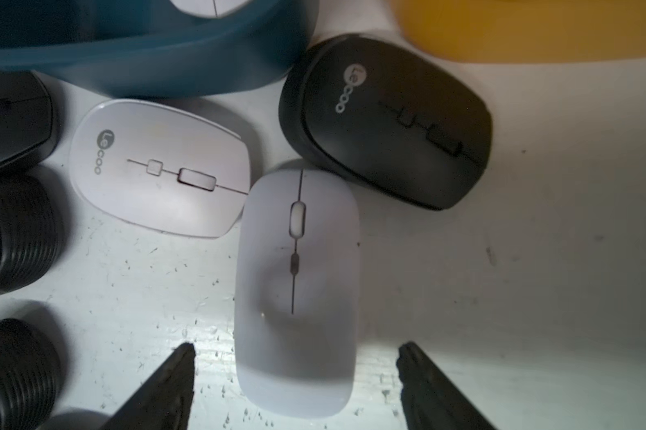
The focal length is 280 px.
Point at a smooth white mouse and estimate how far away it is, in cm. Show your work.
Location: (298, 260)
Endpoints: (235, 290), (358, 296)
Size in the image = √((358 - 235)² + (296 - 290)²) = 123 px
Real size ≈ 5.5 cm
Depth = focal length · real size / size in the image = 280 · 5.5 / 123 = 12.5 cm
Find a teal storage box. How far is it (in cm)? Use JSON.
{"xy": [82, 20], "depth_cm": 16.1}
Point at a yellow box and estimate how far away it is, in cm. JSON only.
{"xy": [478, 10], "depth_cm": 9.3}
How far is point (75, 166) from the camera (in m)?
0.13
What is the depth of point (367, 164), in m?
0.12
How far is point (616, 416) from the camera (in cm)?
12.2
